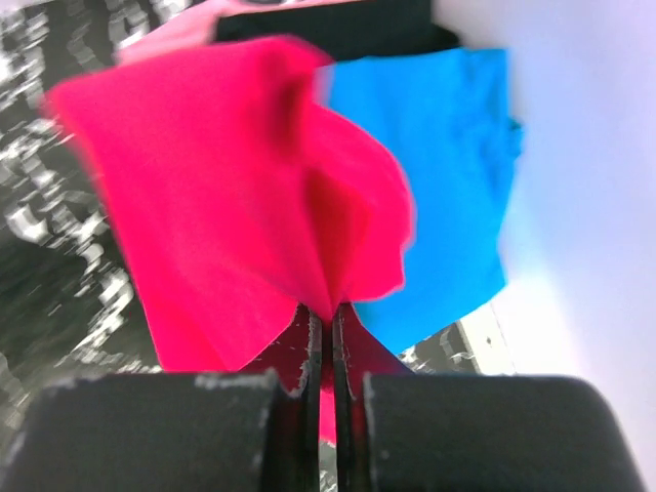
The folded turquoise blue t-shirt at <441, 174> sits 30 cm from the camera.
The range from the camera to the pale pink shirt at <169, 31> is 29 cm.
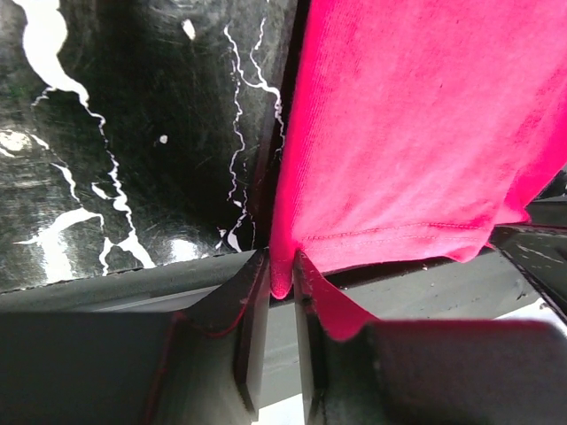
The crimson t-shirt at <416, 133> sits 13 cm from the camera.
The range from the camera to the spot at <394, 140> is 13 cm.
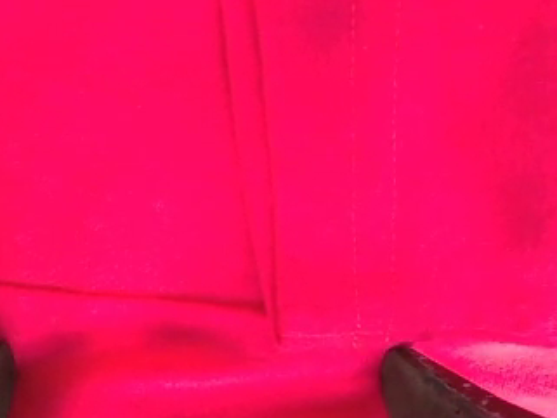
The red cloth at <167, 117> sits 12 cm from the camera.
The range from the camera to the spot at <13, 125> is 12 cm.
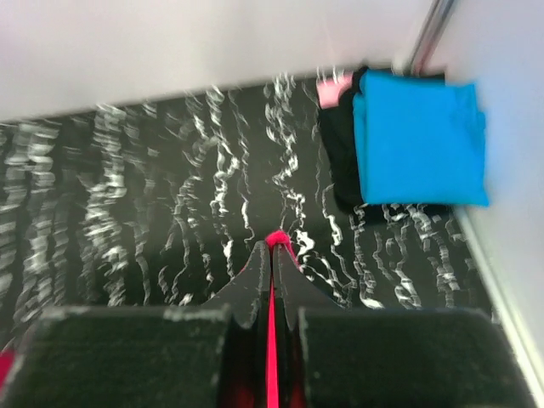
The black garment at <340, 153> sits 58 cm from the camera.
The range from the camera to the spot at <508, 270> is 52 cm.
